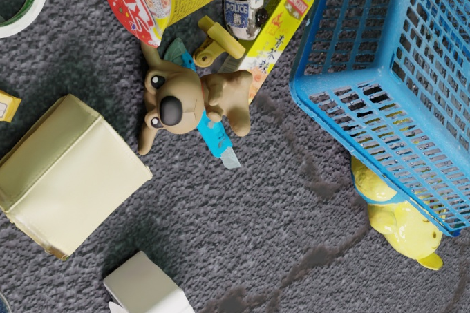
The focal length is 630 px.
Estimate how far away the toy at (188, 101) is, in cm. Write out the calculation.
Opposite edges: (143, 80), (252, 80)
Real span ≈ 10.3 cm
Apparent span = 252 - 143 = 109 px
Distance from the camera = focal length · real span / apparent span = 630 · 10.3 / 109 = 59.5 cm
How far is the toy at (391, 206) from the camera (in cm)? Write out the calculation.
Opposite edges: (352, 179), (442, 263)
Real span ≈ 16.0 cm
Apparent span = √((442 - 352)² + (263 - 179)²) = 123 px
Distance from the camera = focal length · real span / apparent span = 630 · 16.0 / 123 = 82.0 cm
